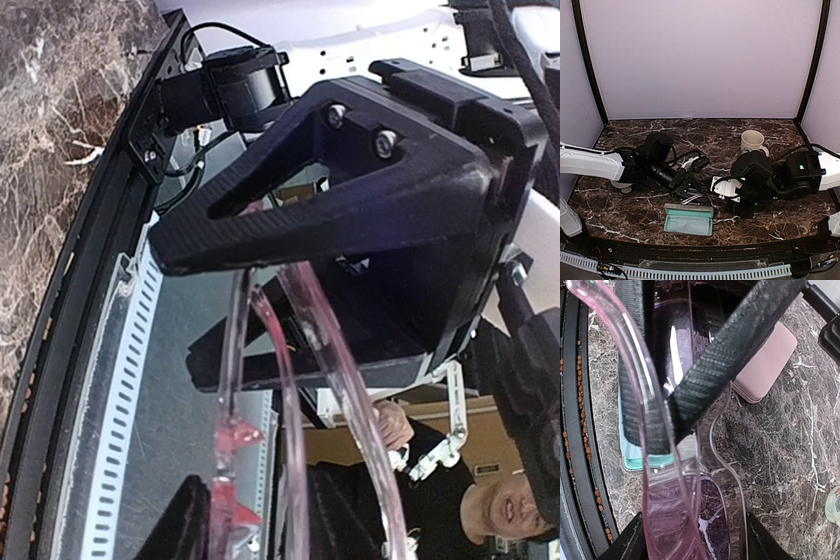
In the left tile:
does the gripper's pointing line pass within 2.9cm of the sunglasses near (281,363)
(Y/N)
Y
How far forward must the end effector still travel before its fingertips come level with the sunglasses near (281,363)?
About 1.4in, forward only.
